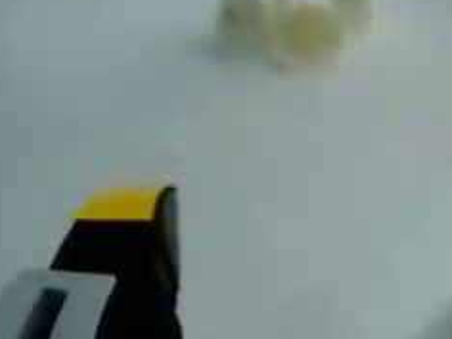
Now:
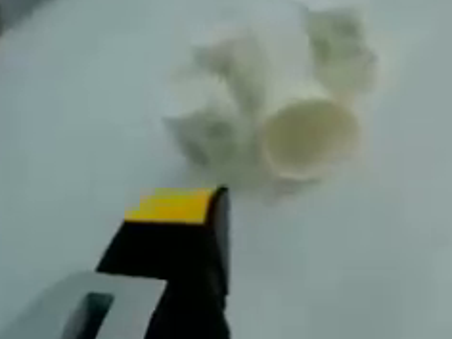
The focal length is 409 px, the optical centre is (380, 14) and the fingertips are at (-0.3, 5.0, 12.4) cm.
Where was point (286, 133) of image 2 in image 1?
[298, 28]
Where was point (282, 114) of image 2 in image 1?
[302, 10]
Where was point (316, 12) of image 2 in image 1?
out of view
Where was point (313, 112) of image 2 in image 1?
[323, 18]
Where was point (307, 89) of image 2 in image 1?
[324, 6]
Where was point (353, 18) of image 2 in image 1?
out of view
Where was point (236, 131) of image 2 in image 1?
[266, 11]
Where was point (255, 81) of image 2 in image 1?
out of view
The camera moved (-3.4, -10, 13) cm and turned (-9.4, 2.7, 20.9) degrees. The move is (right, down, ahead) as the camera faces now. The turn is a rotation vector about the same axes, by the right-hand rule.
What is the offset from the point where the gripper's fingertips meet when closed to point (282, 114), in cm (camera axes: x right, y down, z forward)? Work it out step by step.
In image 1: (302, 10)
Lens distortion: small
With the camera's turn undone = (302, 10) rotated by (9.4, -2.7, -20.9) degrees = (273, -24)
Disparity in y = -24 - 114 = -138 px
Pixels from centre = -24 - 14 = -38 px
Depth = (focal length * move down - pixels from centre * move ahead) / disparity = (409 * (-10) - (-38) * 13) / (-138) = (-4090 - (-494)) / (-138) = -3596 / (-138) = 26.1 cm
Right of the camera ≈ -6.5 cm
Down from the camera ≈ 6.6 cm
From the fingertips = (right, down, depth) - fingertips = (-6.5, 6.6, 26.1) - (-0.3, 5.0, 12.4) = (-6.2, 1.6, 13.7) cm
Would closing now pinch that exact spot? no
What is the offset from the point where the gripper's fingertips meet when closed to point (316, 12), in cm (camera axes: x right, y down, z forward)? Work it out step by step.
In image 1: out of view, so can't triangulate
Estimated depth ≈ 31.3 cm
Right of the camera = (x - centre x) * depth / focal length = (316 - 380) * 31.3 / 409 = -4.9 cm
Down from the camera = (y - centre y) * depth / focal length = (12 - 14) * 31.3 / 409 = -0.2 cm
From the fingertips = (right, down, depth) - fingertips = (-4.9, -0.2, 31.3) - (-0.3, 5.0, 12.4) = (-4.6, -5.2, 18.9) cm
Would closing now pinch that exact spot? no
